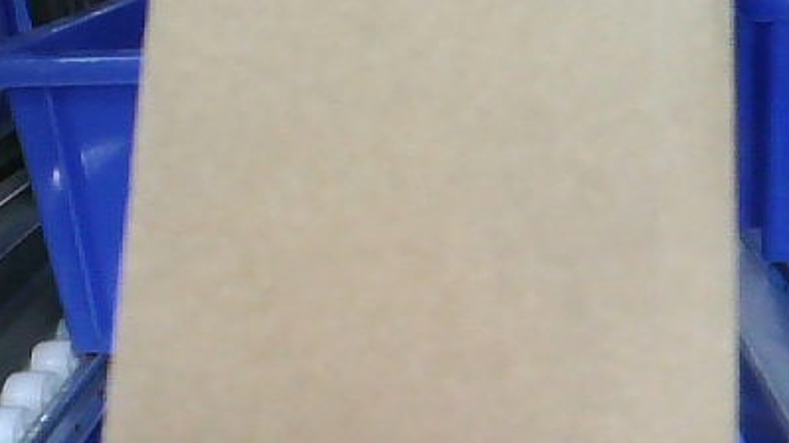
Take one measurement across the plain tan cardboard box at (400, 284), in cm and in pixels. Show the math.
True span ≈ 5.1 cm
Opposite edges: (123, 284), (736, 284)
Span in the image = 736 − 123 = 613 px
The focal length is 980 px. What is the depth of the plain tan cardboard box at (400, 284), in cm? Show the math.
Distance = focal length × true span ÷ span in the image = 980 × 5.1 ÷ 613 = 8.2 cm
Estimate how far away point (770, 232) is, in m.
0.590
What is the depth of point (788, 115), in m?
0.564
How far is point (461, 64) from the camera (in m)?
0.081
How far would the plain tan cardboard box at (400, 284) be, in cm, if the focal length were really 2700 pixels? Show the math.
Distance = focal length × true span ÷ span in the image = 2700 × 5.1 ÷ 613 = 22.5 cm
